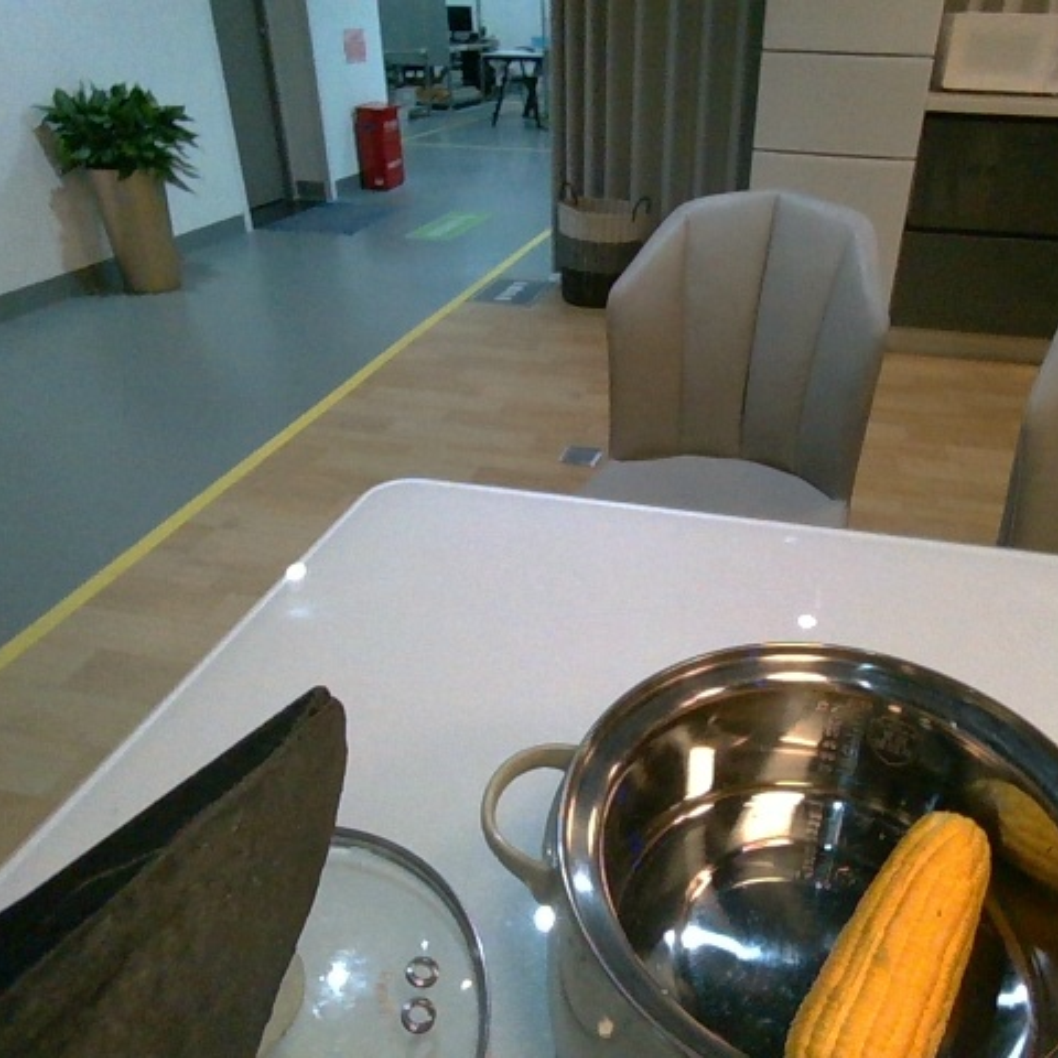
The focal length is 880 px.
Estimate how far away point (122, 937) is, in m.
0.06
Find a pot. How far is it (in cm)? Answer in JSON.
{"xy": [649, 761], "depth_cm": 41.8}
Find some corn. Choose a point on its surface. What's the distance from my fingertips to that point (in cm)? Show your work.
Where the fingertips would meet: at (702, 728), depth ≈ 10.2 cm
Corn: at (895, 937), depth ≈ 33.4 cm
Ahead = object depth - fingertip depth = 33.4 - 10.2 = 23.2 cm
Right of the fingertips ≈ 9.5 cm
Down from the fingertips ≈ 13.0 cm
Straight-line distance = √(ahead² + right² + down²) = √(23.2² + 9.5² + 13.0²) = 28.2 cm
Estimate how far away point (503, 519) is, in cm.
86.5
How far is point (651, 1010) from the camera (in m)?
0.29
